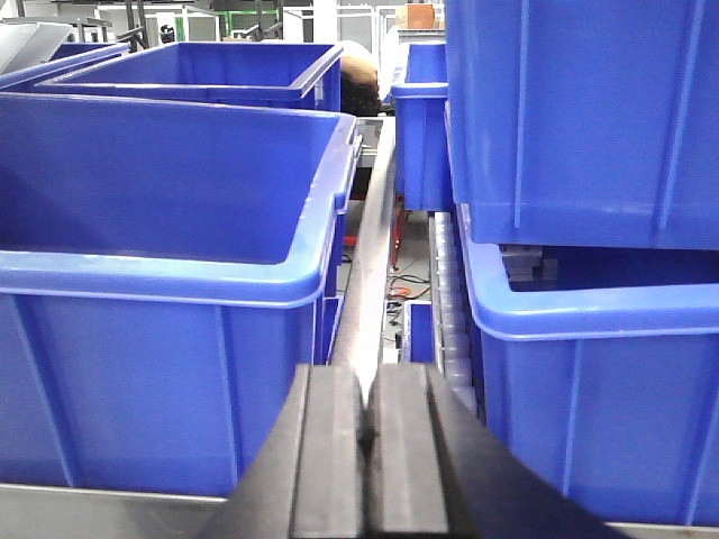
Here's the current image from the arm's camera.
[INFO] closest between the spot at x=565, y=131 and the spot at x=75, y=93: spot at x=565, y=131
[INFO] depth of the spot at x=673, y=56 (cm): 27.6
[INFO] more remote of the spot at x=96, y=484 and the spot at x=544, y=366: spot at x=96, y=484
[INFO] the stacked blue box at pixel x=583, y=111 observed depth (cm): 29.3
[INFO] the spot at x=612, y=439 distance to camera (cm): 30.0
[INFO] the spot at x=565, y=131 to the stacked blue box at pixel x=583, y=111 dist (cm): 1.3
